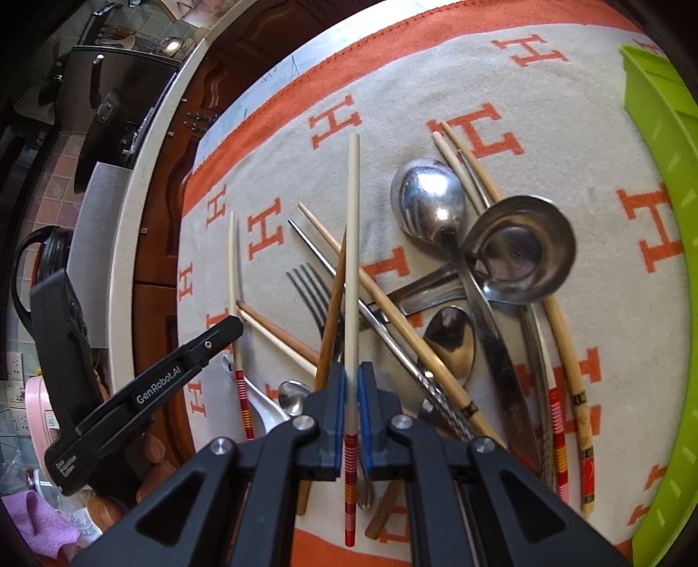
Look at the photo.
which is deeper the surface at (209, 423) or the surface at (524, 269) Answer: The surface at (209, 423)
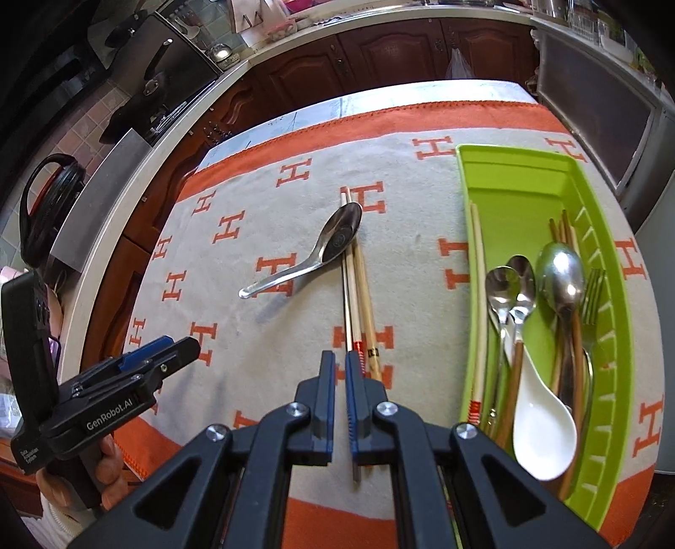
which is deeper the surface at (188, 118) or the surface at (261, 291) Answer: The surface at (188, 118)
